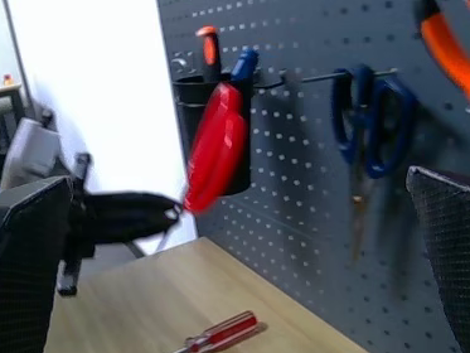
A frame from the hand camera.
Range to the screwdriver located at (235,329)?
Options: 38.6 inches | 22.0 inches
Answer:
22.0 inches
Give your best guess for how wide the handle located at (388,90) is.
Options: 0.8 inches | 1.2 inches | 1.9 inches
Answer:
1.2 inches
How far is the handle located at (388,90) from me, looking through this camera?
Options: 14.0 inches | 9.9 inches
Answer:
14.0 inches
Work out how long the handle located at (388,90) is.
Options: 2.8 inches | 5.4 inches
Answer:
2.8 inches
